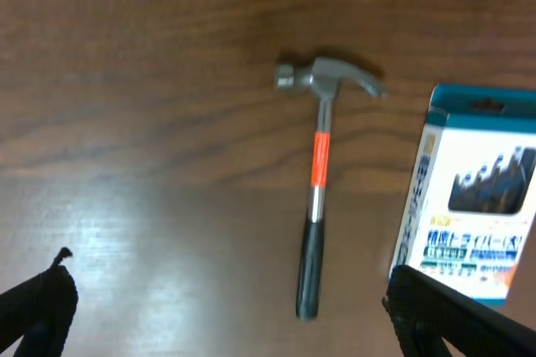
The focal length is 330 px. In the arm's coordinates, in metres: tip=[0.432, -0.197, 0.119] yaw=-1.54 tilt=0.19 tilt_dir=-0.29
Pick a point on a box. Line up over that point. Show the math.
Box: at (473, 197)
Spot straight below the gripper: (217, 179)
Error right in the picture ≈ 0.161 m
Error up in the picture ≈ -0.006 m
Picture right, in the arm's axes = (cos(yaw), sin(yaw)) = (cos(-1.54), sin(-1.54)) = (0.031, -1.000)
Picture up, in the arm's axes = (-sin(yaw), cos(yaw)) = (1.000, 0.031)
Move = error right × picture right + error up × picture up = 0.161 × (0.031, -1.000) + (-0.006) × (1.000, 0.031) = (-0.001, -0.161) m
Target = tip + move = (0.432, -0.197) + (-0.001, -0.161) = (0.431, -0.358) m
Length of the move = √((-0.001)² + (-0.161)²) = 0.161 m
Lined up already (within 0.02 m)? 0.161 ≥ 0.02, so no
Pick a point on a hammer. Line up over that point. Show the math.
Hammer: at (317, 186)
Spot straight below the gripper: (217, 179)
Error right in the picture ≈ 0.064 m
Error up in the picture ≈ -0.001 m
Picture right, in the arm's axes = (cos(yaw), sin(yaw)) = (cos(-1.54), sin(-1.54)) = (0.031, -1.000)
Picture up, in the arm's axes = (-sin(yaw), cos(yaw)) = (1.000, 0.031)
Move = error right × picture right + error up × picture up = 0.064 × (0.031, -1.000) + (-0.001) × (1.000, 0.031) = (0.001, -0.064) m
Target = tip + move = (0.432, -0.197) + (0.001, -0.064) = (0.433, -0.261) m
Length of the move = √(0.001² + (-0.064)²) = 0.064 m
Lined up already (within 0.02 m)? 0.064 ≥ 0.02, so no
